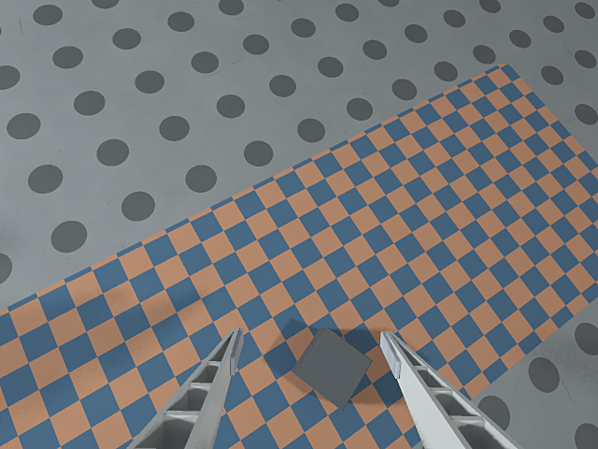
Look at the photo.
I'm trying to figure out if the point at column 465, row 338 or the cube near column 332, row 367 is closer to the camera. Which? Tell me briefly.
Going with the cube near column 332, row 367.
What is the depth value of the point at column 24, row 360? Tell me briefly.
Looks like 0.262 m.
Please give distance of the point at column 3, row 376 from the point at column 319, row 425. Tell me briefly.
They're about 0.232 m apart.
